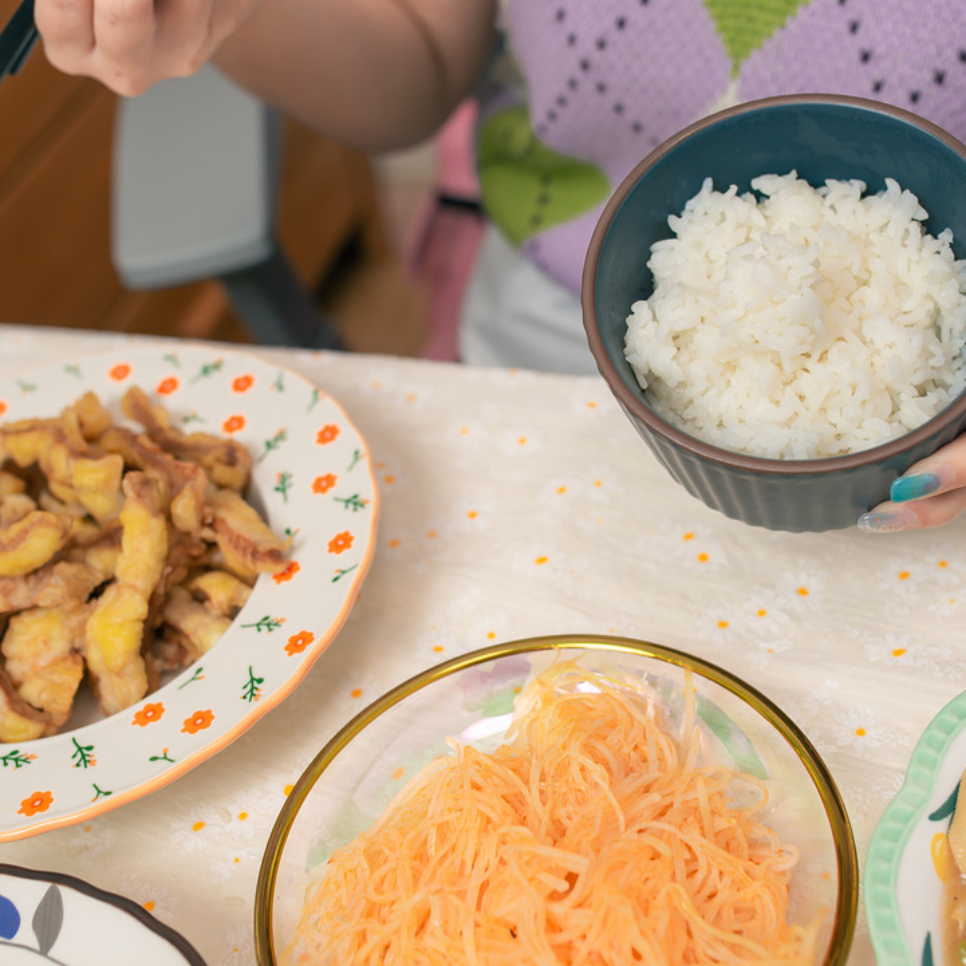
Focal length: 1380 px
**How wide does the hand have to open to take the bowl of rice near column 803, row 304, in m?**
0.111m

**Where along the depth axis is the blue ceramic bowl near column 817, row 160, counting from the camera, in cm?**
37.1cm

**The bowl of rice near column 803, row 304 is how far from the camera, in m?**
0.337m

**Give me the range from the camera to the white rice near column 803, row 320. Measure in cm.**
34.1cm

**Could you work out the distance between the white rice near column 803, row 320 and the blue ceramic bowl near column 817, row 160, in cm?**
5.6cm

